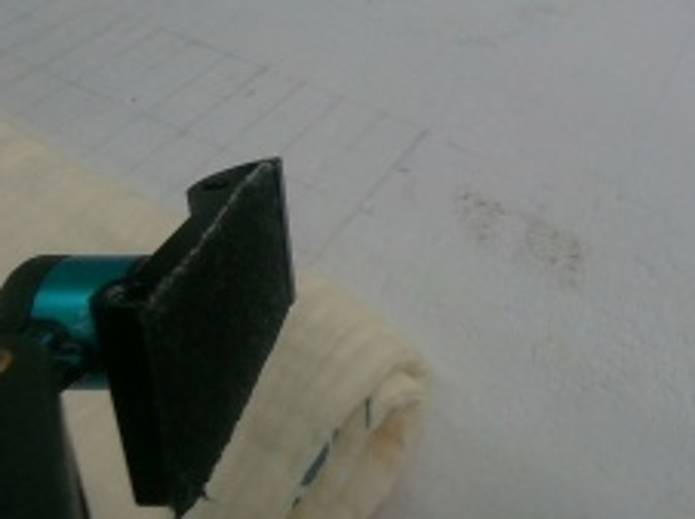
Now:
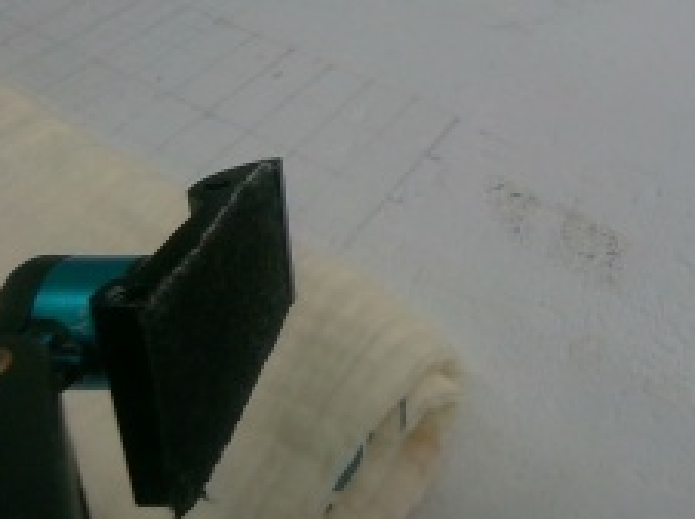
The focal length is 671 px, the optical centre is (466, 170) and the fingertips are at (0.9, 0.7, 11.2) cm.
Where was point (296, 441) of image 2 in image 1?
[266, 439]
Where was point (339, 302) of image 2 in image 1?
[309, 308]
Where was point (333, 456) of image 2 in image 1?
[300, 452]
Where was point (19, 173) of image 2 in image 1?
out of view
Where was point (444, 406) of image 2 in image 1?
[408, 405]
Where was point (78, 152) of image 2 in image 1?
[54, 172]
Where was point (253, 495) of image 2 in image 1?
[225, 492]
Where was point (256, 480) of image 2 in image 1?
[228, 477]
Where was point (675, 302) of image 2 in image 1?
[634, 302]
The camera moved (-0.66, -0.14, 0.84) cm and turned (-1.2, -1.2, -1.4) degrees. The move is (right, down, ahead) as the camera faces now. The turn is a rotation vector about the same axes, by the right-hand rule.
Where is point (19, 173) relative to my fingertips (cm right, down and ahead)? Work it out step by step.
Same point in image 1: out of view, so can't triangulate
Depth: about 18.9 cm
Right of the camera = (x - centre x) * depth / focal length = (19 - 466) * 18.9 / 671 = -12.6 cm
Down from the camera = (y - centre y) * depth / focal length = (173 - 170) * 18.9 / 671 = 0.1 cm
Offset = (right, down, depth) - fingertips = (-12.6, 0.1, 18.9) - (0.9, 0.7, 11.2) = (-13.5, -0.6, 7.7) cm
Between the fingers? no
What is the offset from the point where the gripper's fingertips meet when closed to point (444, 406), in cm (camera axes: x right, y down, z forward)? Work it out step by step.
Same point in image 1: (408, 405)
Lens distortion: small
Corrected for the turn = (408, 405) rotated by (1.2, 1.2, 1.4) degrees = (417, 388)
Parallax in x = 417 - 444 = -27 px
Pixels from centre = 417 - 466 = -49 px
Depth = (focal length * move right - pixels from centre * move ahead) / parallax = (671 * (-0.66) - (-49) * 0.84) / (-27) = (-442.86 - (-41.16)) / (-27) = -401.7 / (-27) = 14.9 cm
Right of the camera = (x - centre x) * depth / focal length = (444 - 466) * 14.9 / 671 = -0.5 cm
Down from the camera = (y - centre y) * depth / focal length = (406 - 170) * 14.9 / 671 = 5.2 cm
Offset = (right, down, depth) - fingertips = (-0.5, 5.2, 14.9) - (0.9, 0.7, 11.2) = (-1.4, 4.5, 3.7) cm
Between the fingers? no
